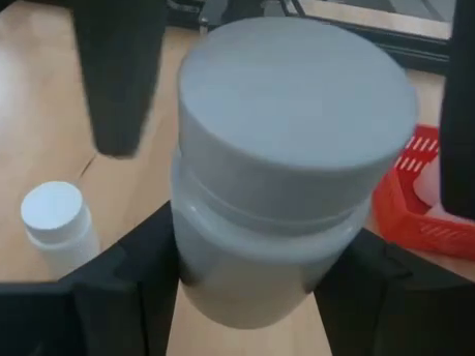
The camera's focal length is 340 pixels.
From the camera's view, would pushing the white cap near (299, 98) on its left side make it slide toward the bottle near (55, 211)? no
If the camera moved only as far as the white cap near (299, 98) is away, would it still fall short of the bottle near (55, 211)? yes
Explaining to a person looking back at the camera: is the bottle near (55, 211) on their left or right relative to the white cap near (299, 98)? right
If a photographer sorted just the white cap near (299, 98) and the bottle near (55, 211) into near and far layers, would the white cap near (299, 98) go in the foreground or the background? the foreground
